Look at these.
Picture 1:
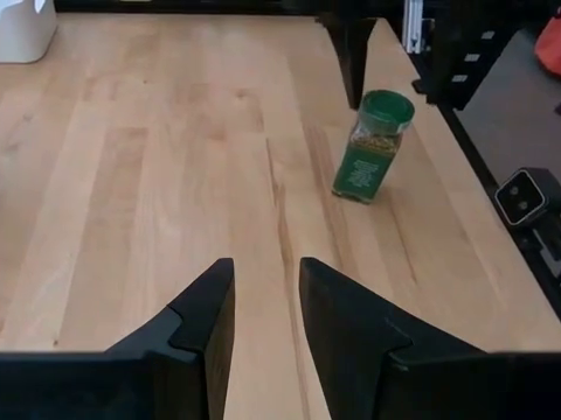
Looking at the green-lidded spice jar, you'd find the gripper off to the left in this shot.
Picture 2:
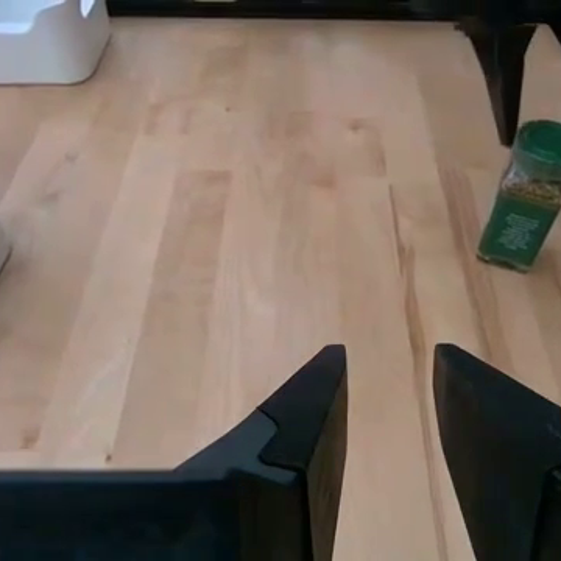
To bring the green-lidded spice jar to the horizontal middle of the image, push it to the left.
